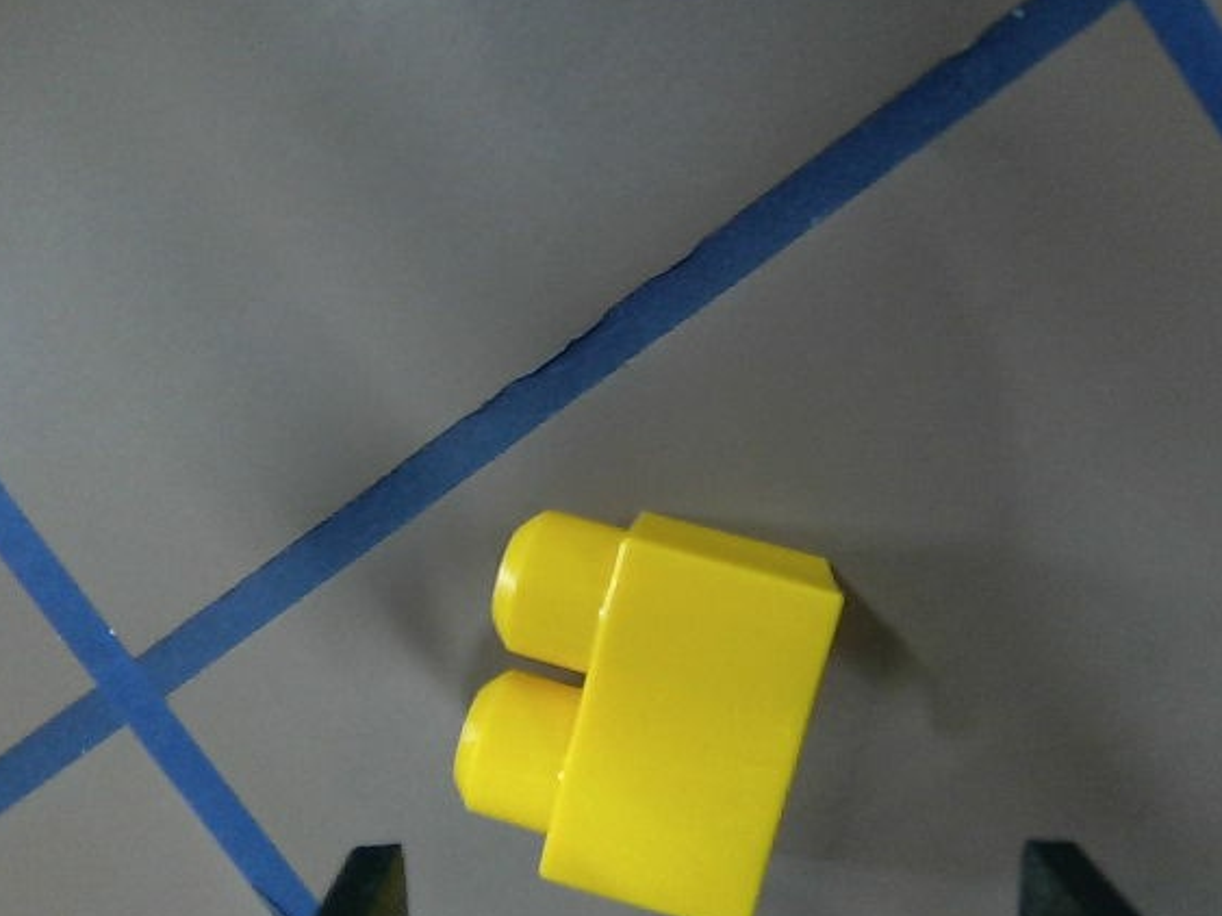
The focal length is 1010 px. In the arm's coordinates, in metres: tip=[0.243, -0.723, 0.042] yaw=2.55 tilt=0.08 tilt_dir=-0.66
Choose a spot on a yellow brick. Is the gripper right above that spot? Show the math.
Yellow brick: pixel (667, 719)
Spot straight below the gripper: (718, 832)
Gap right in the image ≈ -0.008 m
Gap up in the image ≈ 0.020 m
Image right, in the arm's axes = (cos(yaw), sin(yaw)) = (cos(2.55), sin(2.55)) = (-0.830, 0.558)
Image up, in the arm's axes = (-sin(yaw), cos(yaw)) = (-0.558, -0.830)
Move = gap right × image right + gap up × image up = -0.008 × (-0.830, 0.558) + 0.020 × (-0.558, -0.830) = (-0.005, -0.021) m
New position = tip + move = (0.243, -0.723) + (-0.005, -0.021) = (0.238, -0.744) m
Length of the move = √((-0.005)² + (-0.021)²) = 0.022 m
Lined up (within 0.02 m)? 0.022 ≥ 0.02, so no
